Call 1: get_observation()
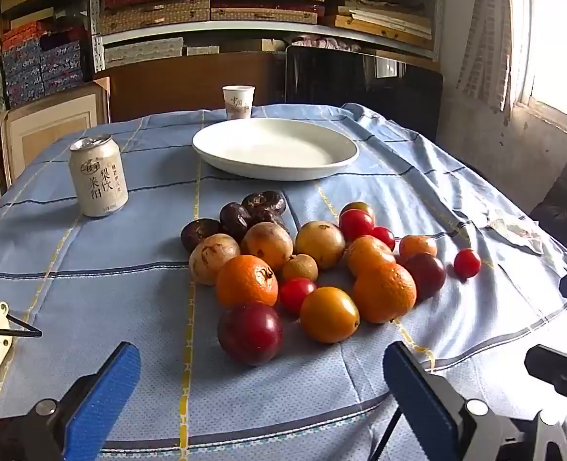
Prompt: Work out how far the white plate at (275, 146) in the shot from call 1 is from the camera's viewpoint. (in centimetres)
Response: 50.4 centimeters

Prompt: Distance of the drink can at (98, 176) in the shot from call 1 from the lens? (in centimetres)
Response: 28.3 centimeters

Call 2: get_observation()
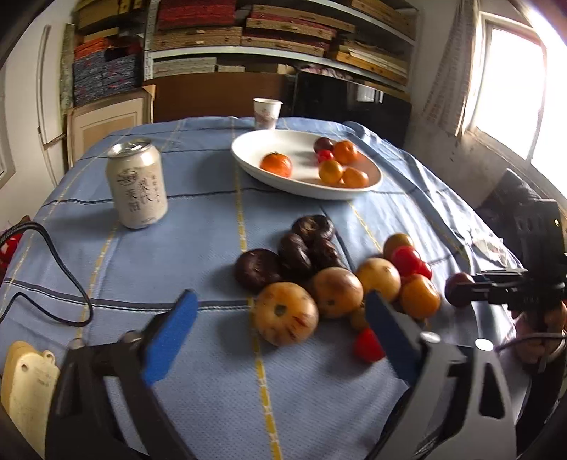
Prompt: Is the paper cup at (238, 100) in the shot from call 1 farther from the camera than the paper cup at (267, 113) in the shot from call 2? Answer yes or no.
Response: yes

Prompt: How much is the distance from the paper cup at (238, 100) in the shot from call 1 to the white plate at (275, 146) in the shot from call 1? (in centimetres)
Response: 19.9 centimeters

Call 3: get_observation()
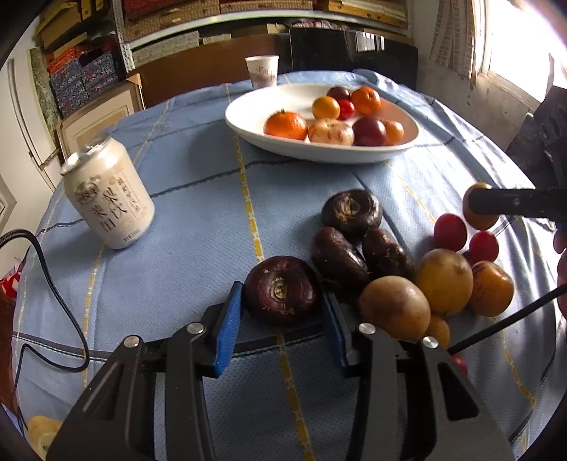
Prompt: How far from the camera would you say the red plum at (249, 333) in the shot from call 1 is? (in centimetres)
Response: 16.0 centimeters

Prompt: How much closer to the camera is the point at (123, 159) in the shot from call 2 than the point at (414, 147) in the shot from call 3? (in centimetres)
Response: 8.7 centimeters

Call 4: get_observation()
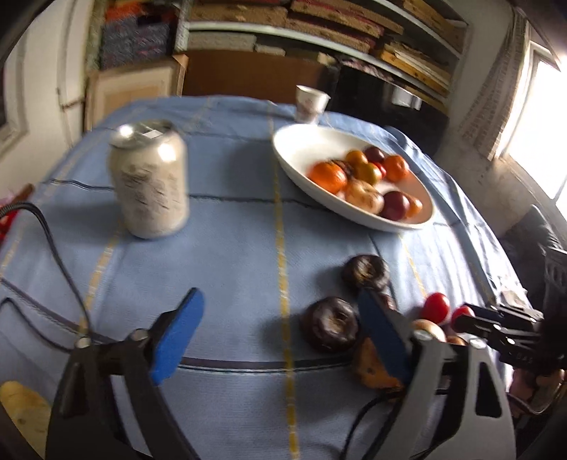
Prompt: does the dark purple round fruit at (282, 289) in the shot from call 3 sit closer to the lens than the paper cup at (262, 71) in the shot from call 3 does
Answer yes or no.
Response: yes

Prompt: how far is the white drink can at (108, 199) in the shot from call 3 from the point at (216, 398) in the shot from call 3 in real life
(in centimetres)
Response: 15.2 centimeters

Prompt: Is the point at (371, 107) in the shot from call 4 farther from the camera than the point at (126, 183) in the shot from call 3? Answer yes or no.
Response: yes

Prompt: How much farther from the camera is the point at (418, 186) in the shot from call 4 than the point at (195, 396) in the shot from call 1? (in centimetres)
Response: 16.3 centimeters

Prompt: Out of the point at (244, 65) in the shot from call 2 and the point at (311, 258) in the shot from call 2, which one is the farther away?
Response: the point at (244, 65) in the shot from call 2

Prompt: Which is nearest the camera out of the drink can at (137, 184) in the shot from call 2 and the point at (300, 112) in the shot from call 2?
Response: the drink can at (137, 184) in the shot from call 2

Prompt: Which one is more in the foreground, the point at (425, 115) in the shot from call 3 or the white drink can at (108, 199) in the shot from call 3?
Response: the white drink can at (108, 199) in the shot from call 3

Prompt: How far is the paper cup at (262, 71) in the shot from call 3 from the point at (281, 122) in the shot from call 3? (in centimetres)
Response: 29.3 centimeters

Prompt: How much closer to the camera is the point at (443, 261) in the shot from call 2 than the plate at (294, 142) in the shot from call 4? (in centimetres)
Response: 7.2 centimeters

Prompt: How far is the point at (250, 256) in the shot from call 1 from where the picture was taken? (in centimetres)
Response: 20.7 centimeters

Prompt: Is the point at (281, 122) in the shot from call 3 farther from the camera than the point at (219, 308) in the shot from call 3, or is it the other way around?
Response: the point at (281, 122) in the shot from call 3

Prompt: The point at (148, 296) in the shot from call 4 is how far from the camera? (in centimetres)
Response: 13.7 centimeters

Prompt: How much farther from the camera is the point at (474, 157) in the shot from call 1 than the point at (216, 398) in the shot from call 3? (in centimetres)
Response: 136.6 centimeters

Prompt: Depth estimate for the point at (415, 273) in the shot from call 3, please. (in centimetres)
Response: 11.8 centimeters

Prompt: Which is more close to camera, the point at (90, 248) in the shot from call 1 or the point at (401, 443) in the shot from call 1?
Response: the point at (401, 443) in the shot from call 1

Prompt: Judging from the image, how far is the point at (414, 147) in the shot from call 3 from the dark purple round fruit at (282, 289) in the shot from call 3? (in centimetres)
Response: 27.6 centimeters

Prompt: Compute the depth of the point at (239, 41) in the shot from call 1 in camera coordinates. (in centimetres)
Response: 131.9 centimeters

